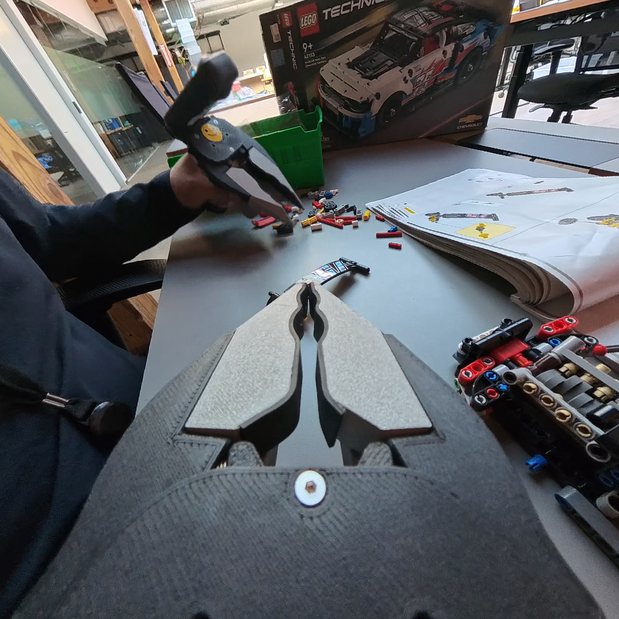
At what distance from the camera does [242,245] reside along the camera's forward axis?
0.388 m

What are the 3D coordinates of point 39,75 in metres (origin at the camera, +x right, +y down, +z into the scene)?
(-3.344, -2.894, 3.213)

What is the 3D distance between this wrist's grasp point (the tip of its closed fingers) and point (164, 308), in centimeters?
23.5

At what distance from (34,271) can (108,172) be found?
5.061m

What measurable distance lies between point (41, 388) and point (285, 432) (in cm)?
24.2

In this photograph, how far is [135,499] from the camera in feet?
0.168

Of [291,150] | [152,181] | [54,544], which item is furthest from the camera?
[291,150]

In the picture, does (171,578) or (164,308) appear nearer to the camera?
(171,578)

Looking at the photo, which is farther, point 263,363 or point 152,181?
point 152,181

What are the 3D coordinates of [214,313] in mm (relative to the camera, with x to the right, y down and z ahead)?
(-104, 4, 285)

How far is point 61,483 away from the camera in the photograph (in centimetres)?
18.7

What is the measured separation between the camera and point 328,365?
0.272 ft

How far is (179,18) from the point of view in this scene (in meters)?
4.839

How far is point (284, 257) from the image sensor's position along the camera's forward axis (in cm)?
34.2

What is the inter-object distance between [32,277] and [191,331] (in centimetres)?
15.5

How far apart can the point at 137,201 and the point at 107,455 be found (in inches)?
12.84

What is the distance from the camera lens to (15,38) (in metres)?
3.054

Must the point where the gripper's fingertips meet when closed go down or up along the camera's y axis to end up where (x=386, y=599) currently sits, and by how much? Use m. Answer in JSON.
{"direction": "down", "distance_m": 0.056}

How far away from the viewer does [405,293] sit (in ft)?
0.819

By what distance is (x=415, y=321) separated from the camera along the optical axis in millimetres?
224

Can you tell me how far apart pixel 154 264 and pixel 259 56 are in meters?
6.278

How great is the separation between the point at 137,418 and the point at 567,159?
585 millimetres

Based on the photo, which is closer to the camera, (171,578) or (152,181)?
(171,578)

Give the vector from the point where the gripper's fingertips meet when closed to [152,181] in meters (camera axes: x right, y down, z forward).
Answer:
(-0.219, -0.165, 0.211)

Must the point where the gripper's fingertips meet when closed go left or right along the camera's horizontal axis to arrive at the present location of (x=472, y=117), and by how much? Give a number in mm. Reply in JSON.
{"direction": "right", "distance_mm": 344}

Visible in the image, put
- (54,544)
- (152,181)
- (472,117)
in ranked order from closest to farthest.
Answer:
(54,544), (152,181), (472,117)

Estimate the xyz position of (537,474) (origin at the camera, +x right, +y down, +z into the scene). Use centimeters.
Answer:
(11.9, 8.6, 13.5)
